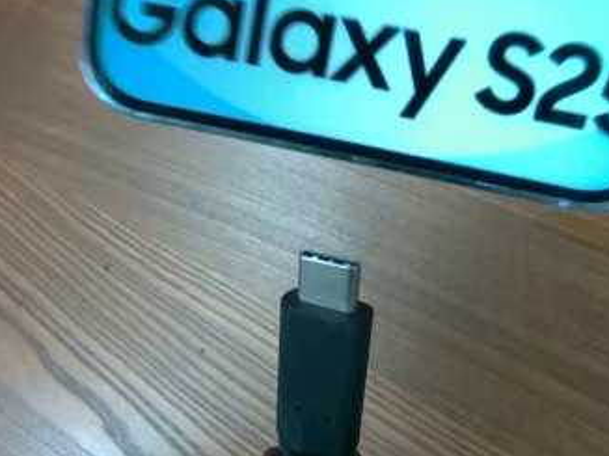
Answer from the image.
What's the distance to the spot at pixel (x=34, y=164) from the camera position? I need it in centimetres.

50.1 cm.

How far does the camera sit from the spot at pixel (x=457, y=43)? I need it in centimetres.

7.2 cm.

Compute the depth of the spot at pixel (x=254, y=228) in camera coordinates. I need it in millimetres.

416 mm.

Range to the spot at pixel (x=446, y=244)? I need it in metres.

0.369 m.

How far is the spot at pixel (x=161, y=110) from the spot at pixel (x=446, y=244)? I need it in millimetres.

307 mm.

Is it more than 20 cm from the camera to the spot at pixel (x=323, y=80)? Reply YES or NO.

NO.

